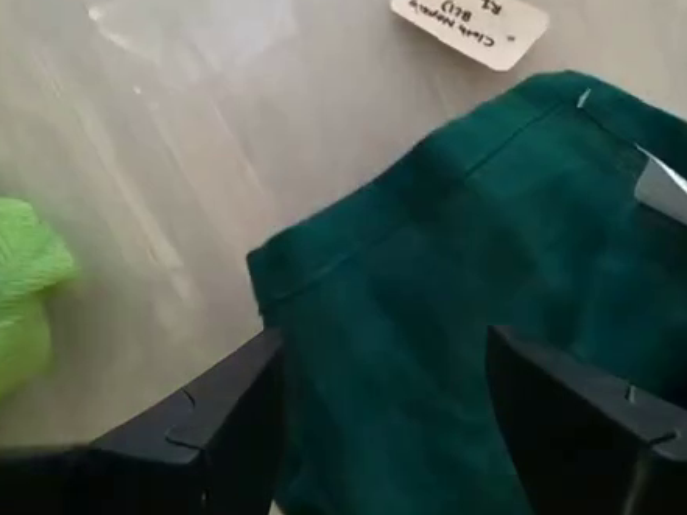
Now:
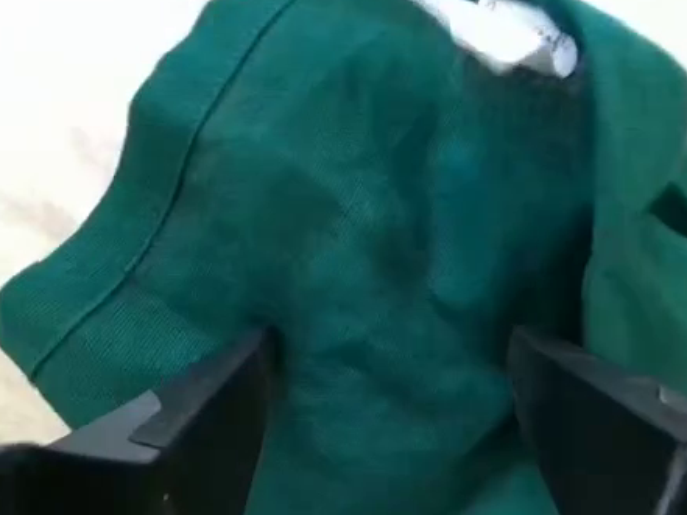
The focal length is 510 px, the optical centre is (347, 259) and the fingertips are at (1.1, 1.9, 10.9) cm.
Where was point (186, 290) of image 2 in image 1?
[400, 285]
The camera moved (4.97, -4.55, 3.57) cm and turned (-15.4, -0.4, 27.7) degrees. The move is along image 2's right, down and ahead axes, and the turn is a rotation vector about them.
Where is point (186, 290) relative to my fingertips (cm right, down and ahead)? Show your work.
Match in image 1: (400, 285)
Lens distortion: small
Corrected for the turn = (400, 285) rotated by (15.4, 0.4, -27.7) degrees = (378, 122)
Shift in x = 378 - 186 = 192 px
Pixels from centre = 378 - 347 = 31 px
Depth = (focal length * move right - pixels from centre * move ahead) / shift = (510 * 4.97 - 31 * 3.57) / 192 = (2534.7 - 110.67) / 192 = 2424.03 / 192 = 12.6 cm
Right of the camera = (x - centre x) * depth / focal length = (186 - 347) * 12.6 / 510 = -4.0 cm
Down from the camera = (y - centre y) * depth / focal length = (290 - 259) * 12.6 / 510 = 0.8 cm
Offset = (right, down, depth) - fingertips = (-4.0, 0.8, 12.6) - (1.1, 1.9, 10.9) = (-5.1, -1.1, 1.7) cm
Is that point where the fingertips would close? no
